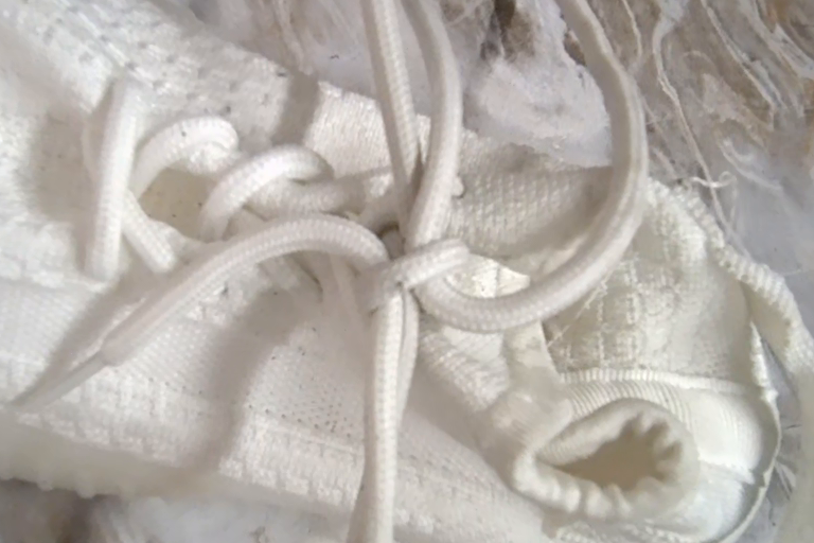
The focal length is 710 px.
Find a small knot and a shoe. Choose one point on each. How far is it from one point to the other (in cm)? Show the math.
Small knot: pixel (437, 257), depth ≈ 10.0 cm
Shoe: pixel (119, 257), depth ≈ 11.3 cm
Difference across the image ≈ 4.8 cm
Depth difference = 11.3 - 10.0 = 1.3 cm
Straight-line distance = √(difference across the image² + depth difference²) = √(4.8² + 1.3²) = 5.0 cm
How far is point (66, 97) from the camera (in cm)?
11.8
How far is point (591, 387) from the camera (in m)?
0.111
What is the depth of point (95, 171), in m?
0.113
